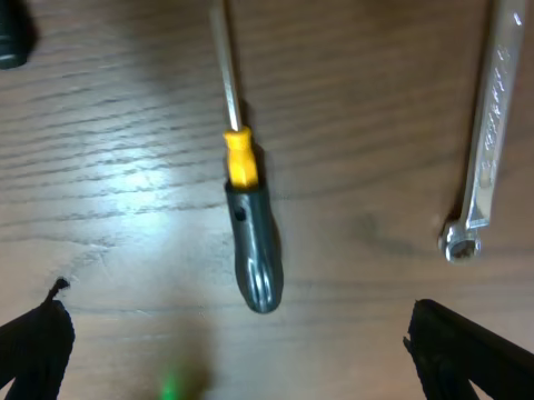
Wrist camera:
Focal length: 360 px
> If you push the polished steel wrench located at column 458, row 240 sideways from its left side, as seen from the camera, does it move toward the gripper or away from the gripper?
Away from the gripper
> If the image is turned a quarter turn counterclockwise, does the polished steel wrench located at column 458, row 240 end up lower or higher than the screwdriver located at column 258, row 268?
Higher
